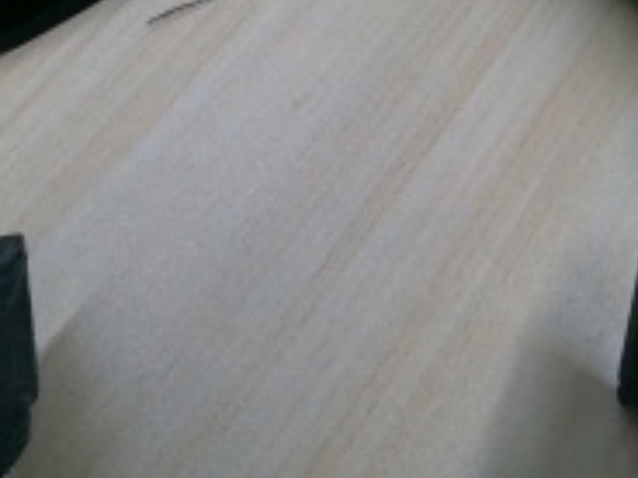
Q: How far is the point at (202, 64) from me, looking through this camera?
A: 13.0 centimetres
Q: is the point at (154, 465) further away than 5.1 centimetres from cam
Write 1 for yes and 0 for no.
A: 1
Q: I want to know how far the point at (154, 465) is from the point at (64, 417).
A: 1.4 centimetres
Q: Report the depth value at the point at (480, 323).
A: 11.2 centimetres
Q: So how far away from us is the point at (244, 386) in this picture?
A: 10.5 centimetres
